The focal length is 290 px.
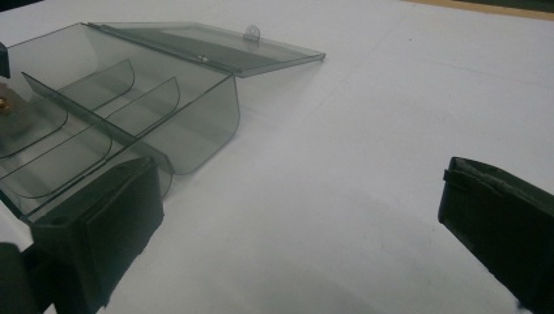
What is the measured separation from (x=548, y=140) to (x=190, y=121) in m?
0.227

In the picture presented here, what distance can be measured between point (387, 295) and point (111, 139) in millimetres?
191

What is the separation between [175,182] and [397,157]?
5.41 inches

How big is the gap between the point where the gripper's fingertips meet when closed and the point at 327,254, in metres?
0.049

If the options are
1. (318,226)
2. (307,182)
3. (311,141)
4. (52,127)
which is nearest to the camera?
(318,226)

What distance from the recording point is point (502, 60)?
0.259 meters

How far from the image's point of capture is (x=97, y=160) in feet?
0.609

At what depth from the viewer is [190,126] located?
158mm

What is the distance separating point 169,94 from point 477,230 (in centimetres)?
20.4

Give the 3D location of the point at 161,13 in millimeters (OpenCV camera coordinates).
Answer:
(-154, -191, 378)

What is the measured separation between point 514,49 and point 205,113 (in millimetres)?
304

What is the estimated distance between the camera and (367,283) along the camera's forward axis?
125mm

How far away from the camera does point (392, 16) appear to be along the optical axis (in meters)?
0.343

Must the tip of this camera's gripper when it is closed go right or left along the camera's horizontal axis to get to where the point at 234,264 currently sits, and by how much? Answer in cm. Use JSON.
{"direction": "left", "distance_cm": 2.9}

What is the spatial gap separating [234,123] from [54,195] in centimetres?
11.4

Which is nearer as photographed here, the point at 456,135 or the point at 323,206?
the point at 323,206

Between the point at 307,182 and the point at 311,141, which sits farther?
the point at 311,141

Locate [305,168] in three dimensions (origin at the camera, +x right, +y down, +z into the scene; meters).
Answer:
(0.017, 0.007, 0.174)

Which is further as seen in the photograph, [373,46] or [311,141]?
[373,46]

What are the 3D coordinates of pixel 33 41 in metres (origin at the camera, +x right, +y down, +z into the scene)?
(-0.194, -0.092, 0.225)

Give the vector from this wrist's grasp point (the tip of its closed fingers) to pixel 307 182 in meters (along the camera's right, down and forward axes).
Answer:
(0.009, 0.008, 0.054)

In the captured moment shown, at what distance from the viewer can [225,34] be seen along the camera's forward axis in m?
0.319

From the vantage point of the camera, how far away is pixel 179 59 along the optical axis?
0.194m

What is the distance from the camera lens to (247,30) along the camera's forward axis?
1.070 feet

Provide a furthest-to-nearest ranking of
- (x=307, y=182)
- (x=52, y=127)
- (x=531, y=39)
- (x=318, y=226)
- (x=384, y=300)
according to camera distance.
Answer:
(x=531, y=39), (x=52, y=127), (x=307, y=182), (x=318, y=226), (x=384, y=300)

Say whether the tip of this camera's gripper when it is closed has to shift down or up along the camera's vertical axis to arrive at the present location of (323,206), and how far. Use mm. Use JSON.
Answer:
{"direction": "down", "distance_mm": 20}

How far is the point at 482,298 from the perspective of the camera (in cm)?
11.9
